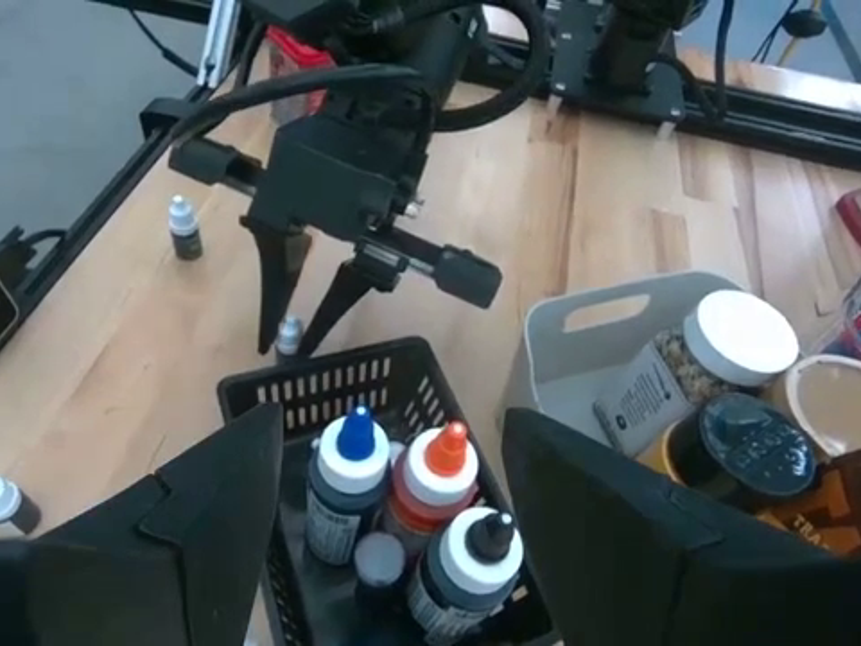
1. A mislabeled point sits on the seasoning packet @ <840, 517> although it was supposed to mark the bottle @ <352, 454>. Is the mistake an offset to the left or right?
right
2. If this photo were flipped left to right, would the bottle @ <352, 454> appear to the right or left of the seasoning packet @ <840, 517>?
right
